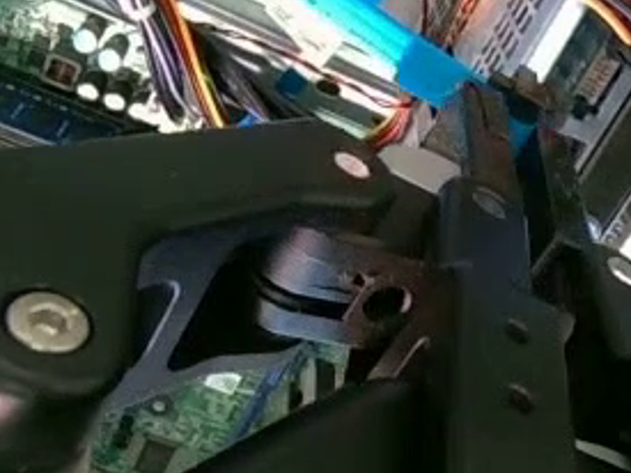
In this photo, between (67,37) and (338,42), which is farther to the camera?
(67,37)

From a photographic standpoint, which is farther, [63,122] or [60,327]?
[63,122]

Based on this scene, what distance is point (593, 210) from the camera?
19.0 cm

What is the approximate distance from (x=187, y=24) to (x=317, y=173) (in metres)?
0.169

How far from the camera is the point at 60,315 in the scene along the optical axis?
0.254ft

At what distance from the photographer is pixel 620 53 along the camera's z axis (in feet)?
0.549

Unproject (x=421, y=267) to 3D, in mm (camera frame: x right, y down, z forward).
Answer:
(13, 4, 114)

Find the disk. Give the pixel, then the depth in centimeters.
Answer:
(625, 14), 16.1 centimeters

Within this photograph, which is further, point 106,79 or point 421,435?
point 106,79

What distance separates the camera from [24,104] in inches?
12.44

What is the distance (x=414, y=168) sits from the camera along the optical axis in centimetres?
13.3

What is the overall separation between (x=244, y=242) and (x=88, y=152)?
20 millimetres

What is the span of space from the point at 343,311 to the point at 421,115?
0.491 ft

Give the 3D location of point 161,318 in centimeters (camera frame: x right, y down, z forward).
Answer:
(-1.6, 0.9, 10.1)

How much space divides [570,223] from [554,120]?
0.178 ft

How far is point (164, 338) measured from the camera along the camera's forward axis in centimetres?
10.5

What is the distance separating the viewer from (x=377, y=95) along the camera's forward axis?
28.5 cm

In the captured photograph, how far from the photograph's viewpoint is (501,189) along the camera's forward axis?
131 mm
